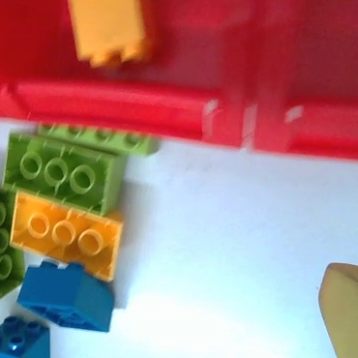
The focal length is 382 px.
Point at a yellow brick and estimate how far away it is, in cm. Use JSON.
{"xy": [106, 10], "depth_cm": 17.1}
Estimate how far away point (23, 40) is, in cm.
18.5
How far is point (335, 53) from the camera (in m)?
0.17
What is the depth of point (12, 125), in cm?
23.6
